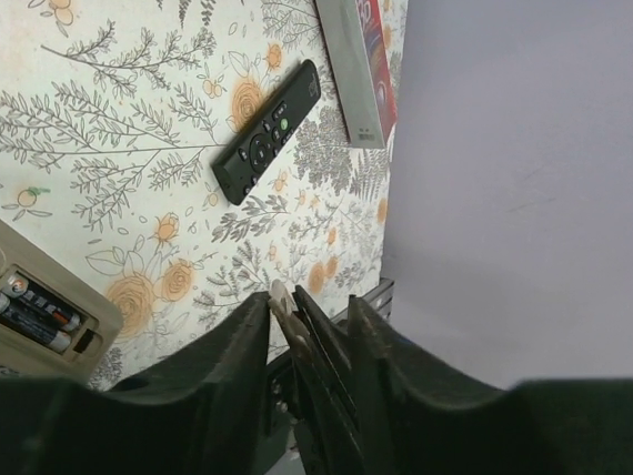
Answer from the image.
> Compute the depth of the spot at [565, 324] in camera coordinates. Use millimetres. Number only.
641
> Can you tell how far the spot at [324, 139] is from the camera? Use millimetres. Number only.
459
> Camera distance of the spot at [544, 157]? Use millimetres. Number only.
619
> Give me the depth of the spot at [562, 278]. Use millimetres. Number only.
633
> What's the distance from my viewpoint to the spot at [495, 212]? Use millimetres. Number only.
659
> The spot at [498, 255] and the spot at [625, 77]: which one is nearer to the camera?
spot at [625, 77]
